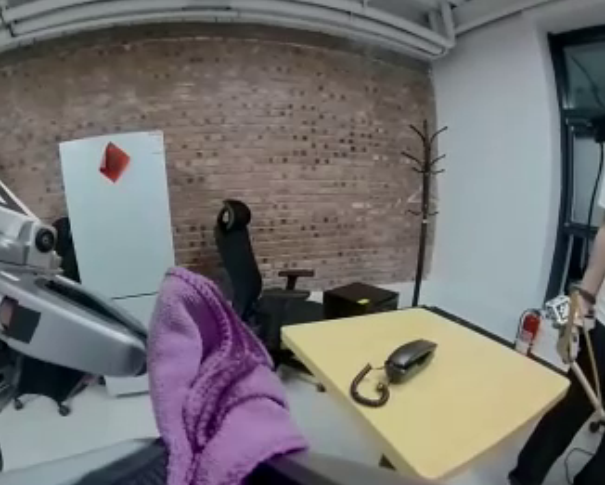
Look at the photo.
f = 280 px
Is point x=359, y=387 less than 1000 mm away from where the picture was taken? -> yes
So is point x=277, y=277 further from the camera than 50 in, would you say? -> yes
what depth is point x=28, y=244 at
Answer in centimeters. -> 11.9 cm
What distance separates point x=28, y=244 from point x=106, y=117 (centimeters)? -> 208.4 cm
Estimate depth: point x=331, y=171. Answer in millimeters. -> 2416 mm
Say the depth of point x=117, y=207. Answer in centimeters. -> 119.5 cm
